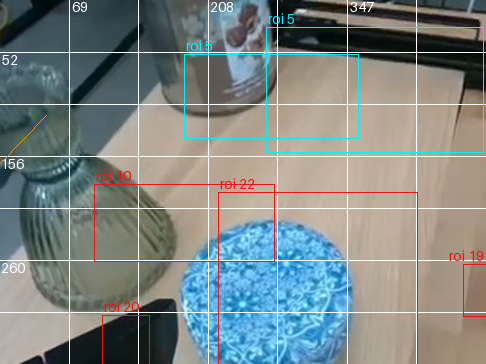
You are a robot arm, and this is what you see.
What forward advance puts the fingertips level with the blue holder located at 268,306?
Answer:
4.9 centimetres.
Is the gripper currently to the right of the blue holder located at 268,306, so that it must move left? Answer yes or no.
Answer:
Yes.
